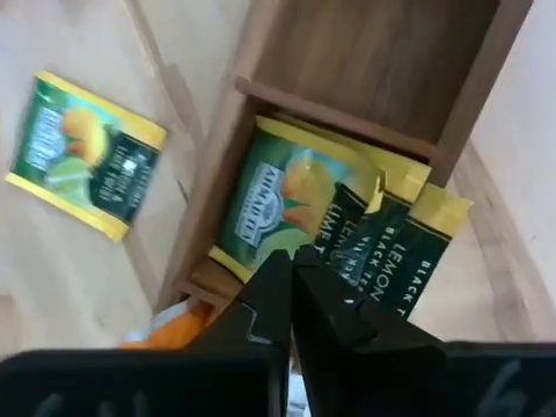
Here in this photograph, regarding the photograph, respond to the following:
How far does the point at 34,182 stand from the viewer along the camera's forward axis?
0.198 m

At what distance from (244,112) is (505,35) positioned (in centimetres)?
8.2

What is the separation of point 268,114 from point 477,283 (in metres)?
0.117

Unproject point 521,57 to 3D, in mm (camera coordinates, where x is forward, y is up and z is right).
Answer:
(151, 59, 96)

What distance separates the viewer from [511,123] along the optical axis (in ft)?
0.512

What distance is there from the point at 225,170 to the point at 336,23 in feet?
0.252

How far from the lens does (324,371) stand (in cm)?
7.4

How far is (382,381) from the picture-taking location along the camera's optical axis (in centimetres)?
5.0

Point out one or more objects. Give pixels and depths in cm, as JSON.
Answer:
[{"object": "green sachet", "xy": [290, 209], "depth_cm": 14.0}]

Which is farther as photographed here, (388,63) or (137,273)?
(137,273)

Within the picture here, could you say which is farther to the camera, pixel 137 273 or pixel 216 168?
pixel 137 273

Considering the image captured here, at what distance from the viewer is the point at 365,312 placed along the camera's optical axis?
0.070 metres

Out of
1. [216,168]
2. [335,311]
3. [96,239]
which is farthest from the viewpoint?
[96,239]

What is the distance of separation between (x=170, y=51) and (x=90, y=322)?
15.6 cm

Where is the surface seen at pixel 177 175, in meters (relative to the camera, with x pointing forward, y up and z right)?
(0.187, 0.017, -0.050)

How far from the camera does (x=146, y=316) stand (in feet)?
0.672

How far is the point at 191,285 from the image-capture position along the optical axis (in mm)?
142

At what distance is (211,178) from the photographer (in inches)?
5.24
